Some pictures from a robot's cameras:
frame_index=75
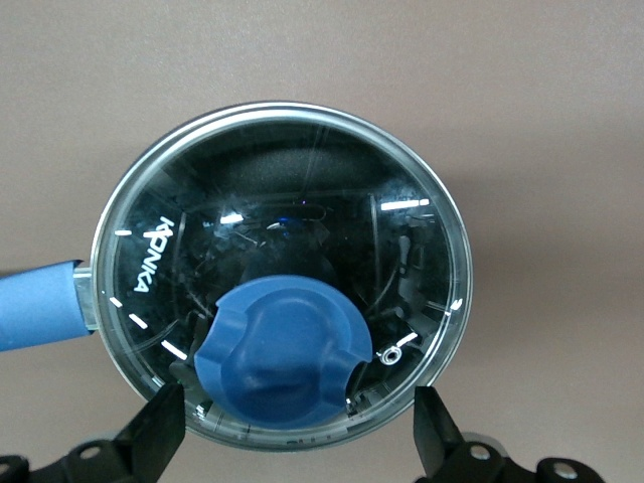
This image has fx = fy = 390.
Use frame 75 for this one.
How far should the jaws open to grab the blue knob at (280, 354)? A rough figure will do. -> 55 millimetres
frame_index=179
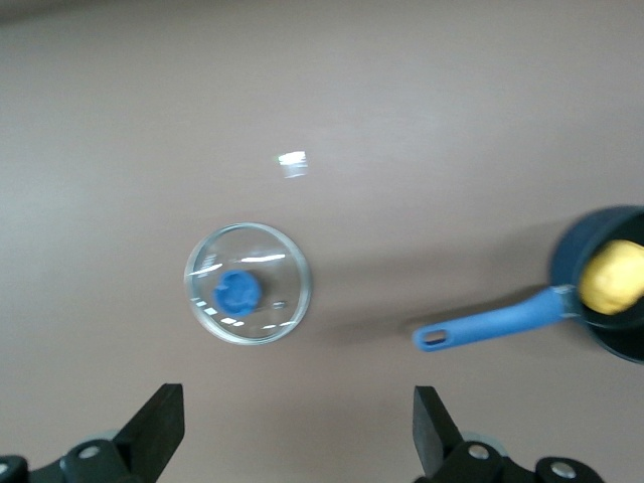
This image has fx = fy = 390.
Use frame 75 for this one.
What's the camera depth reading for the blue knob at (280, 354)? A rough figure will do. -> 138 millimetres
